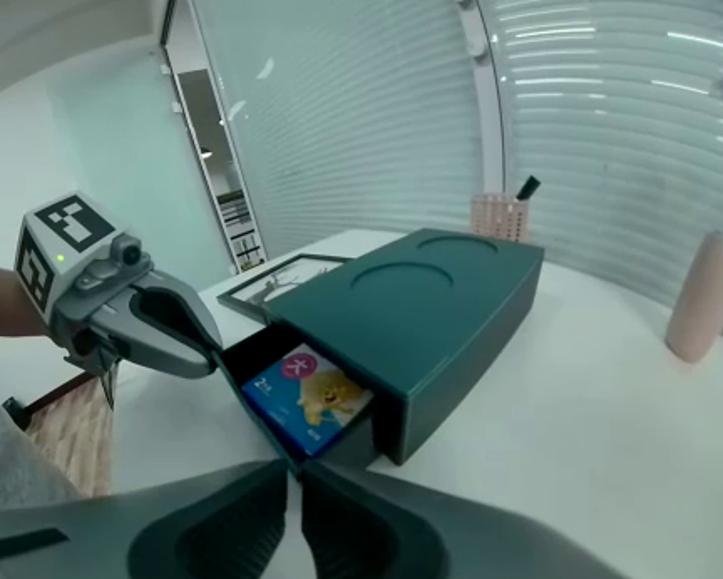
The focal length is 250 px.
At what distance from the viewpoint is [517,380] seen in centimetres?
19.4

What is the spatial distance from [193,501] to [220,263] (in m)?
2.266

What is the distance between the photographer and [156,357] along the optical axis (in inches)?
5.53

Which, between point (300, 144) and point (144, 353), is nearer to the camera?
point (144, 353)

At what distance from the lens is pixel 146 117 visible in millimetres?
1342

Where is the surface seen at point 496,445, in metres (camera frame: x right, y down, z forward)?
(0.096, 0.099, 0.146)

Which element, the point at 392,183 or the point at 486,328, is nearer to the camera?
the point at 486,328

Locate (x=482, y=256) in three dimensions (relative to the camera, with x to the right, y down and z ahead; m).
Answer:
(0.120, -0.034, 0.252)

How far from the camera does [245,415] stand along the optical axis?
0.586 ft

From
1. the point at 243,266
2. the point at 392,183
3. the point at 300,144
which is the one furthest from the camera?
the point at 243,266

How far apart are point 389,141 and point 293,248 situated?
62.3 centimetres

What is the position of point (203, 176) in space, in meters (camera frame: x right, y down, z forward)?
(-1.219, -0.980, 1.747)

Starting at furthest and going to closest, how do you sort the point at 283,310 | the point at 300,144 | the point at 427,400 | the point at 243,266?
the point at 243,266 > the point at 300,144 > the point at 283,310 > the point at 427,400

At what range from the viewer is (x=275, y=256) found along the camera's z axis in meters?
1.217

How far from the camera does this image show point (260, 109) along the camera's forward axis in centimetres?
81.5

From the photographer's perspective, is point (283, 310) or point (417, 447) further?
point (283, 310)

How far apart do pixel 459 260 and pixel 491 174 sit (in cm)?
26.7

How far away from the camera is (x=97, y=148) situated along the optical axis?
112.9 centimetres

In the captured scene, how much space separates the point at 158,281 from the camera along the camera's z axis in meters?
0.181

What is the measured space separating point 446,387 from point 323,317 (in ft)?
0.311

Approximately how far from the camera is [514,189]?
0.413 metres

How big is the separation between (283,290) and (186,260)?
6.254ft

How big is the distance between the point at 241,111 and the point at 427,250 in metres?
1.091
